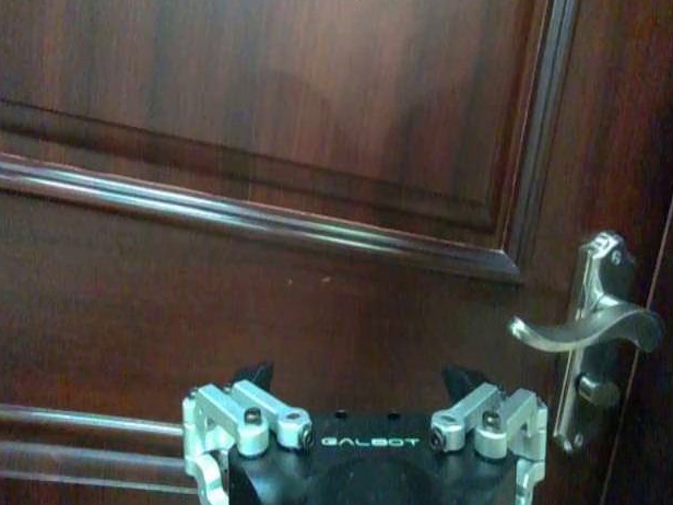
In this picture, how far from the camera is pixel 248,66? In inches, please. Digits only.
9.5
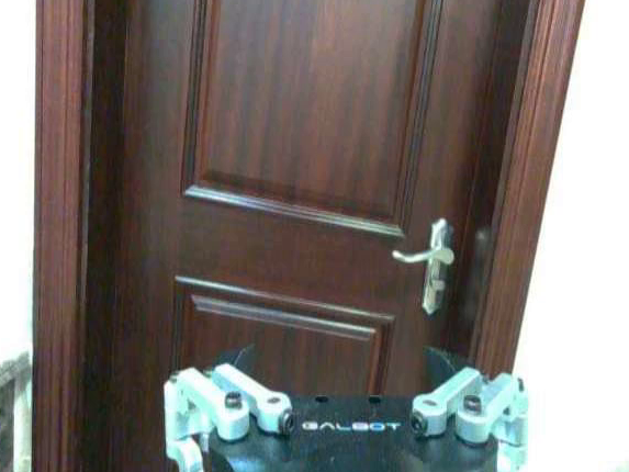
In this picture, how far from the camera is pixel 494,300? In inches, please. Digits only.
22.7
